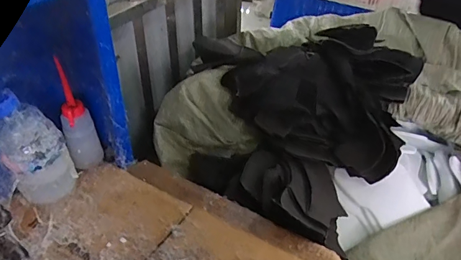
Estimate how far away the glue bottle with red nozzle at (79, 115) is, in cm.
61.7
